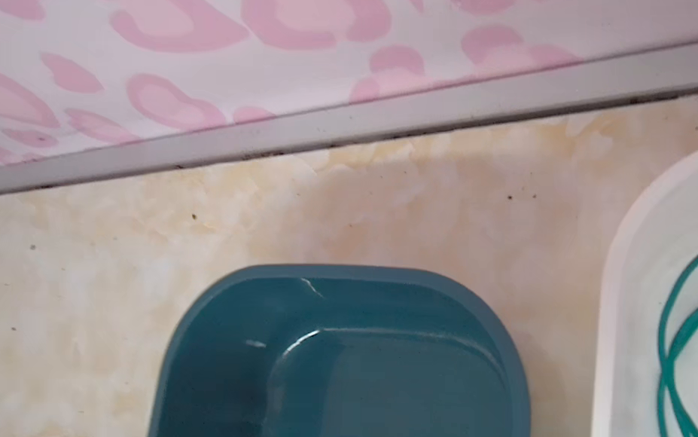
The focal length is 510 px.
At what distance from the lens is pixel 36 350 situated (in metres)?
0.39

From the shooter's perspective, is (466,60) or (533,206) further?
(466,60)

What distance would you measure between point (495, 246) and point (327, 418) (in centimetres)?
11.8

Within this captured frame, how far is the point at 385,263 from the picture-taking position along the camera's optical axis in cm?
26.5

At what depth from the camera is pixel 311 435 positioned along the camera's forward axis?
0.26 metres

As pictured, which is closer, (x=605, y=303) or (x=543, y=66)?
(x=605, y=303)

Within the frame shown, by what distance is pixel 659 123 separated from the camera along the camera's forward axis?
0.22 meters

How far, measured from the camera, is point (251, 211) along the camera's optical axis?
0.32 m

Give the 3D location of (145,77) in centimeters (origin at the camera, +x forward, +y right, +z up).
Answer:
(34.8, -11.9, 7.6)

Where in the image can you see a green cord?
(671, 381)

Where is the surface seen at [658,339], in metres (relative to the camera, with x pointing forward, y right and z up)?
(0.165, 0.112, -0.040)

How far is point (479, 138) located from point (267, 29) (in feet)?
0.40

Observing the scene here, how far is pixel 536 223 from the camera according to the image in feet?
0.76

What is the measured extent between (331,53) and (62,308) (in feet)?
0.84

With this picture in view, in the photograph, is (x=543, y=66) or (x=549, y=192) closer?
(x=549, y=192)

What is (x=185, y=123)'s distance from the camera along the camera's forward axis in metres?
0.39

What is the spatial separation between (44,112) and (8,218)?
96mm

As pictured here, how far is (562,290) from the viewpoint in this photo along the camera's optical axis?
0.22m
